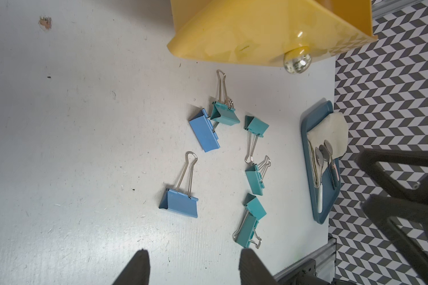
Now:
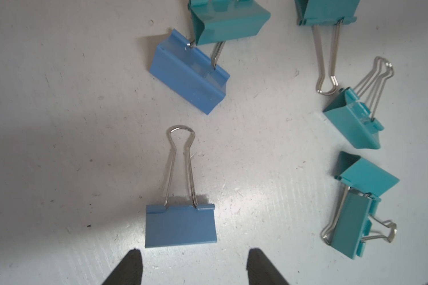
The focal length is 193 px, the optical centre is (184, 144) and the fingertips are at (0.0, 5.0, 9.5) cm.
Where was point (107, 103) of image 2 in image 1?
[165, 126]
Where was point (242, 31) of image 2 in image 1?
[228, 122]
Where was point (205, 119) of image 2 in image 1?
[202, 154]
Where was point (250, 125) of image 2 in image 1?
[218, 165]
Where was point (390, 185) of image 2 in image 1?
[263, 215]
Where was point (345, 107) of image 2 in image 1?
[254, 171]
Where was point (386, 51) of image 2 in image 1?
[269, 155]
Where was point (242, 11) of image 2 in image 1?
[229, 113]
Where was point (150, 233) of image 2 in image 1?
[166, 201]
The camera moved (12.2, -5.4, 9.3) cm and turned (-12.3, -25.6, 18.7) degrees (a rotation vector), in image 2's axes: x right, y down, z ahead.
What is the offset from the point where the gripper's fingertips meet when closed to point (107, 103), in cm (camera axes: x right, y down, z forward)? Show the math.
Same point in image 1: (165, 126)
Lens distortion: small
Without the rotation = (165, 126) rotated by (12.3, 25.6, -18.7) degrees = (241, 73)
Shift in x = 241 - 107 = 134 px
Pixels from centre = 241 - 184 = 57 px
Depth = (focal length × move right - pixels from centre × move ahead) / shift = (193 × 12.2 - 57 × 9.3) / 134 = (2354.6 - 530.1) / 134 = 1824.5 / 134 = 13.6 cm
Right of the camera ≈ -5.4 cm
Down from the camera ≈ -2.7 cm
Offset = (right, down, depth) - fingertips = (-5.4, -2.7, 13.6) - (0.0, 5.0, 9.5) = (-5.4, -7.7, 4.1) cm
Between the fingers? no
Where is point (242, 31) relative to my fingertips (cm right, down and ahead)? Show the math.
Same point in image 1: (228, 122)
Lens distortion: small
Without the rotation = (228, 122) rotated by (12.3, 25.6, -18.7) degrees = (321, 33)
Shift in x = 321 - 242 = 79 px
Pixels from centre = 321 - 184 = 137 px
Depth = (focal length × move right - pixels from centre × move ahead) / shift = (193 × 12.2 - 137 × 9.3) / 79 = (2354.6 - 1274.1) / 79 = 1080.5 / 79 = 13.7 cm
Right of the camera ≈ 4.1 cm
Down from the camera ≈ -7.6 cm
Offset = (right, down, depth) - fingertips = (4.1, -7.6, 13.7) - (0.0, 5.0, 9.5) = (4.1, -12.6, 4.2) cm
Between the fingers? no
